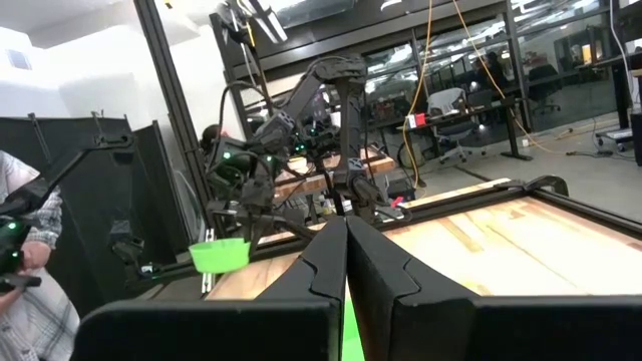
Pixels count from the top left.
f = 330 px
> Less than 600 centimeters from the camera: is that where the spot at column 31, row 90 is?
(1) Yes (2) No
1
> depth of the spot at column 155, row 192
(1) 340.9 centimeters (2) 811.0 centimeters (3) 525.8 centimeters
1
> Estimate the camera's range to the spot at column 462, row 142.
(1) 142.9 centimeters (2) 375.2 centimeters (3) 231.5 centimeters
2
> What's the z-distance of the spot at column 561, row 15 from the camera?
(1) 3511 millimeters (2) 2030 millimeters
1
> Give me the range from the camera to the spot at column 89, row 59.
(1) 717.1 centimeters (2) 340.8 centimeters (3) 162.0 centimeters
2
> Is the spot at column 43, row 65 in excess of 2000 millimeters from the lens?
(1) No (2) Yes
2
